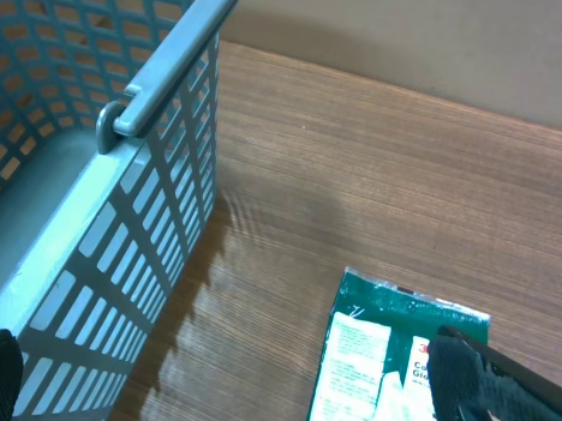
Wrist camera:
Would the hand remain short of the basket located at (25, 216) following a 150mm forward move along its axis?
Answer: yes
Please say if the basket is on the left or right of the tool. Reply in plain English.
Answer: left
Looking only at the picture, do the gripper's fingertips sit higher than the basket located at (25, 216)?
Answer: No.
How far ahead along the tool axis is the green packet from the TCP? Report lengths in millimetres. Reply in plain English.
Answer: About 213mm.
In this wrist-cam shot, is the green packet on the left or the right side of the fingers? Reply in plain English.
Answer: Right.
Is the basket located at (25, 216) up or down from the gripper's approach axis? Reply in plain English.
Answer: Shift down.
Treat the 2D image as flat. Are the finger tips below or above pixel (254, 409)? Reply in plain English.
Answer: In the 2D image, the finger tips are above pixel (254, 409).
